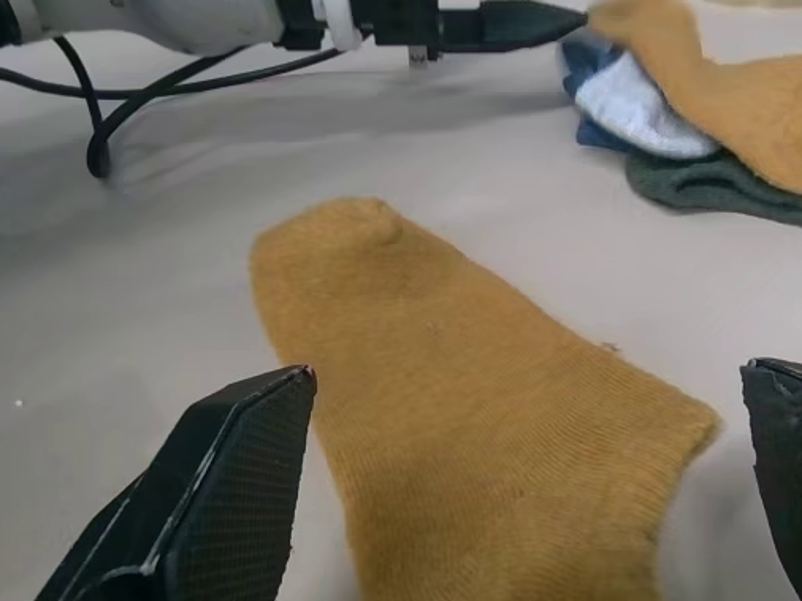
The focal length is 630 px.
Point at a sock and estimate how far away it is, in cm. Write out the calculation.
Pixel: (507, 459)
Edge pixels: (341, 497), (665, 382)
Span in the image = √((665 − 341)² + (497 − 382)²) = 344 px
True span ≈ 8.6 cm
Distance from the camera = focal length × true span ÷ span in the image = 630 × 8.6 ÷ 344 = 15.8 cm
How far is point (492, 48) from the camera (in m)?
0.296
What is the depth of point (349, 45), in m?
0.273
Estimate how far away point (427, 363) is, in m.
0.173
